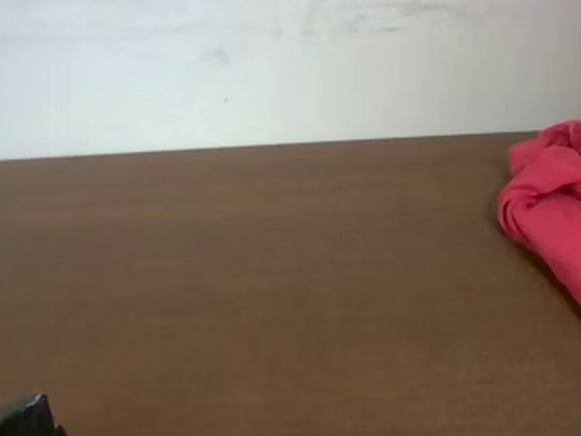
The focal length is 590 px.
Tell me the distance from the viewpoint to the spot at [22, 37]. Use metres. Return JSON.
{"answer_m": 0.577}
What is the distance between the camera and the spot at [431, 75] (metres)? Return JSON.
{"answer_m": 0.581}
how far is the spot at [216, 66] from the spot at [377, 350] in real life
Use metres. Return JSON.
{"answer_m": 0.351}
